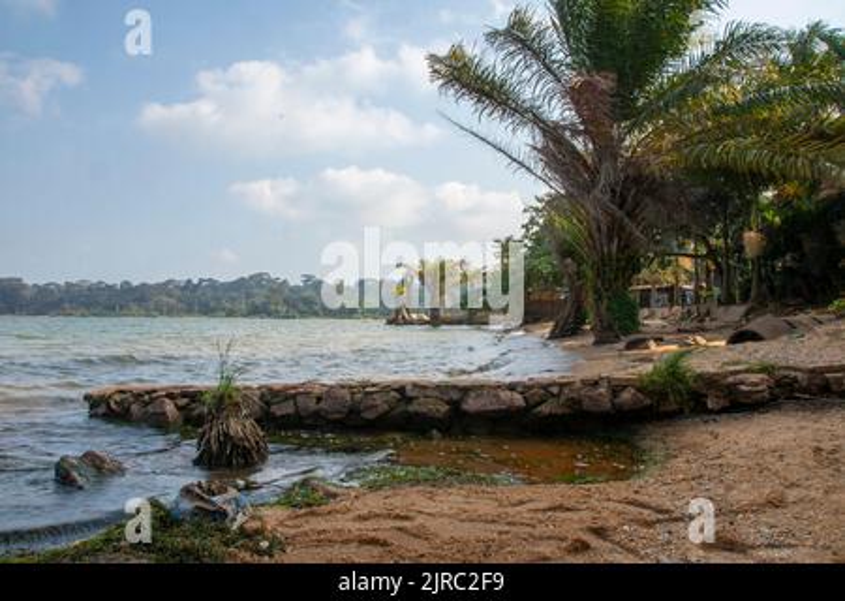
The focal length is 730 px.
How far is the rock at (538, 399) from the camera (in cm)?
754.7
